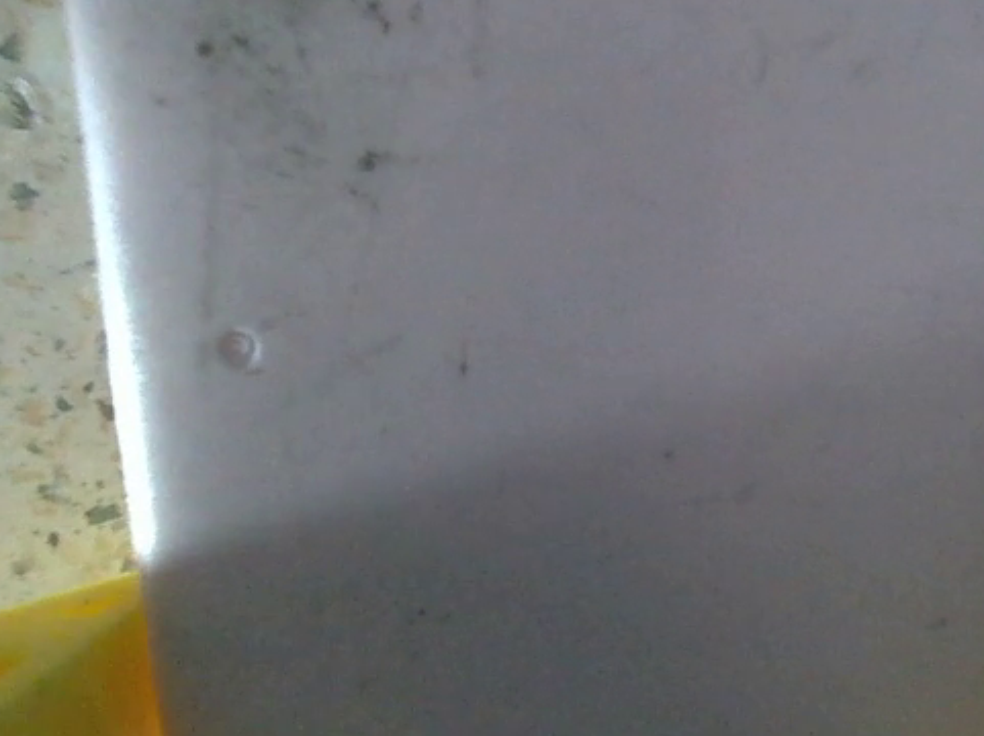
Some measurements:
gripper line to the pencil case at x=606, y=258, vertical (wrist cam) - Up 45 mm
